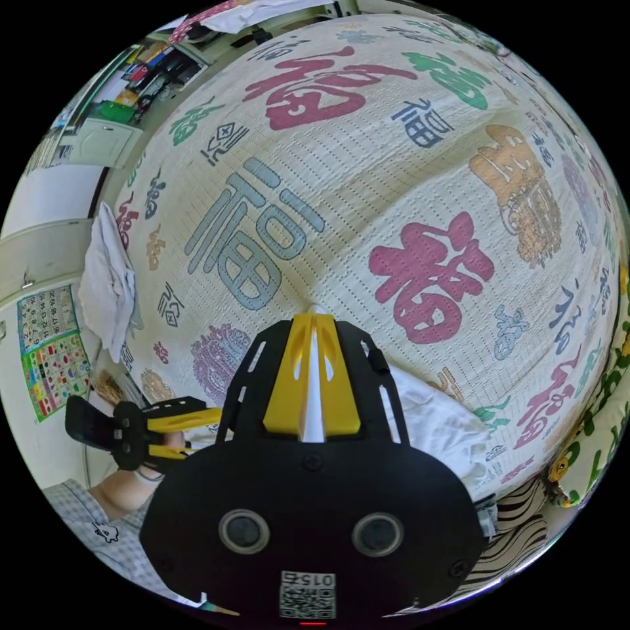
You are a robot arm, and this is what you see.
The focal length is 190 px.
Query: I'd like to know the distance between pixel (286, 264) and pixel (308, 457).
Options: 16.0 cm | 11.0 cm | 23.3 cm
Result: 16.0 cm
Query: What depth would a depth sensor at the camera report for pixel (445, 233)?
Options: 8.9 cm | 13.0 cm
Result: 13.0 cm
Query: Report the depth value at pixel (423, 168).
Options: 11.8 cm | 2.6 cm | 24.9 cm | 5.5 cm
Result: 11.8 cm
